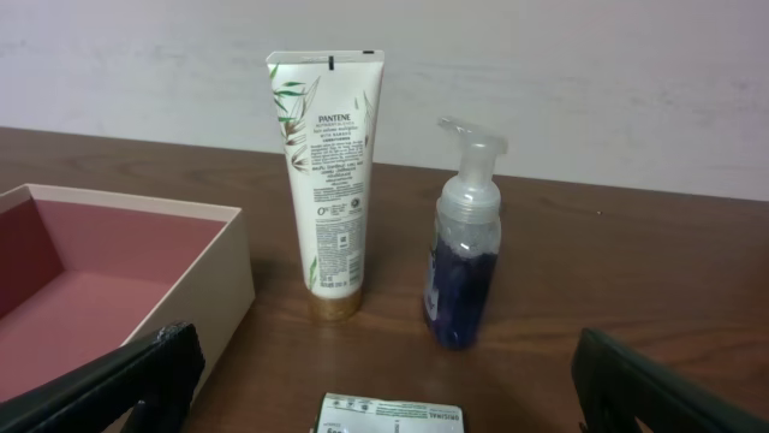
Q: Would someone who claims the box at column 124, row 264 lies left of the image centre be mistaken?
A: no
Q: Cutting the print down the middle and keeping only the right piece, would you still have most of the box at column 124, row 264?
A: no
